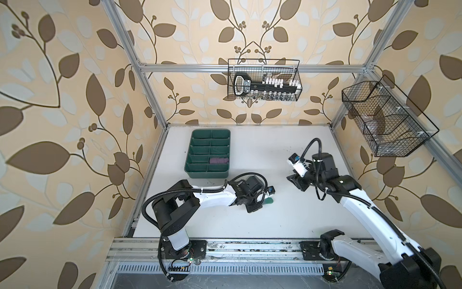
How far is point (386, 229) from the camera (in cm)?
43.6
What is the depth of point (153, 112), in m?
1.14
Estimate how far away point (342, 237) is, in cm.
63.6
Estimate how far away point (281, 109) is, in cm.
117.1
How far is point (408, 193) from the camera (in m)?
0.71
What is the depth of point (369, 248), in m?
0.54
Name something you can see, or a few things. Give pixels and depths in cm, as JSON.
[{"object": "green divided tray", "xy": [208, 157], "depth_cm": 98.2}, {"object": "purple sock", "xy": [213, 160], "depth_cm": 98.2}, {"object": "side wire basket", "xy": [391, 125], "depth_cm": 74.7}, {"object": "aluminium front rail", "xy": [121, 250], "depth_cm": 76.6}]
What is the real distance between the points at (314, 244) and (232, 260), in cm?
35.9
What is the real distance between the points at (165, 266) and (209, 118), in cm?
84.3
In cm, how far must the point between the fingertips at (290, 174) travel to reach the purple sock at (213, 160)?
41.5
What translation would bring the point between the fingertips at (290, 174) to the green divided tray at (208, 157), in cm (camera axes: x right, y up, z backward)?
-40.2, 6.1, -18.1
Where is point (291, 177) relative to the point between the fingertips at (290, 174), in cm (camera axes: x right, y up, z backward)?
-2.0, 0.0, 8.0
